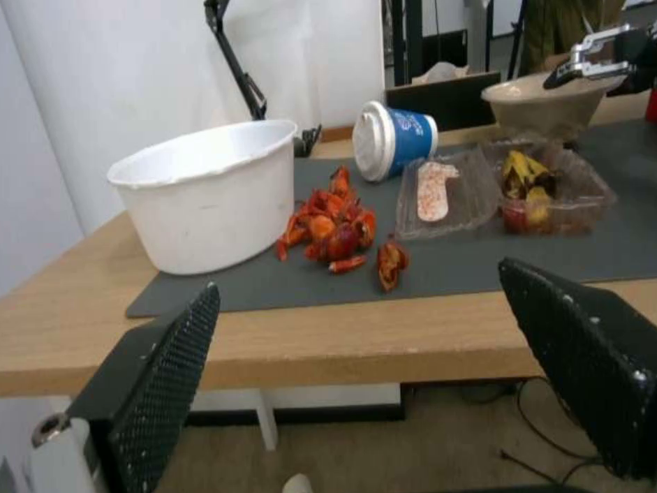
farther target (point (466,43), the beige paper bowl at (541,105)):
point (466,43)
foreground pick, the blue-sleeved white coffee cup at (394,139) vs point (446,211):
point (446,211)
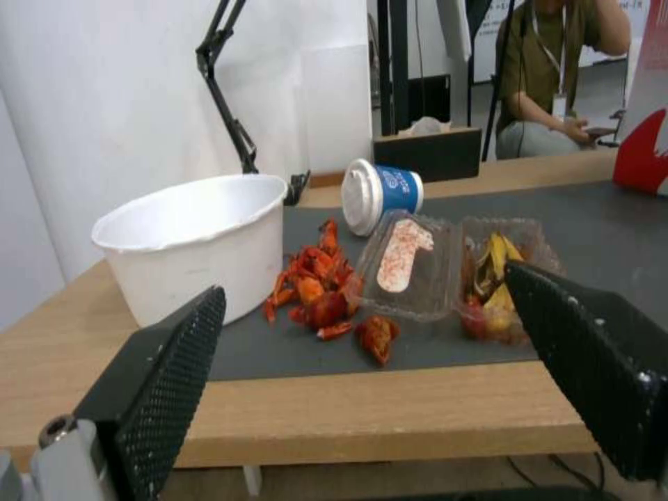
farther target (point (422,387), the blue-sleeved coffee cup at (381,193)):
blue-sleeved coffee cup at (381,193)
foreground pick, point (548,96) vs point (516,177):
point (516,177)
